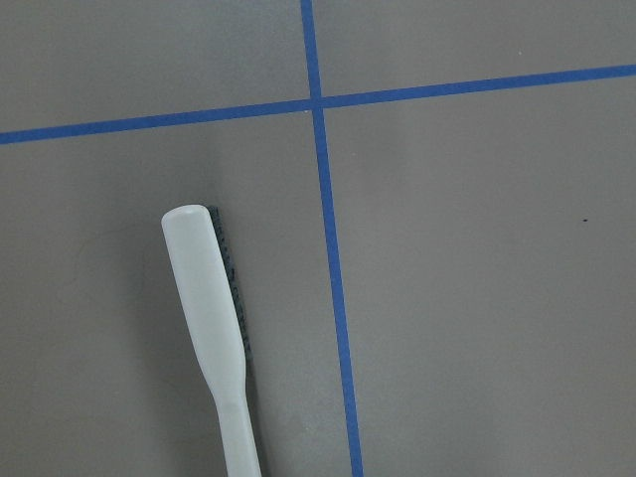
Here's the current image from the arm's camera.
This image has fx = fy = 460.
* **the surface at x=267, y=371 observed depth:** 0.412 meters
* **the surface at x=510, y=330 z-depth:** 0.416 meters
* **depth of the surface at x=412, y=210:** 0.412 meters
* **distance from camera to the surface at x=146, y=242:** 0.407 meters
* **dist the surface at x=412, y=210 to the surface at x=510, y=330:** 0.140 meters
* **the surface at x=293, y=303 depth:** 0.411 meters
* **the surface at x=523, y=442 distance from lens:** 0.418 meters
* **sensor-to-surface at x=167, y=285 distance:** 0.408 meters
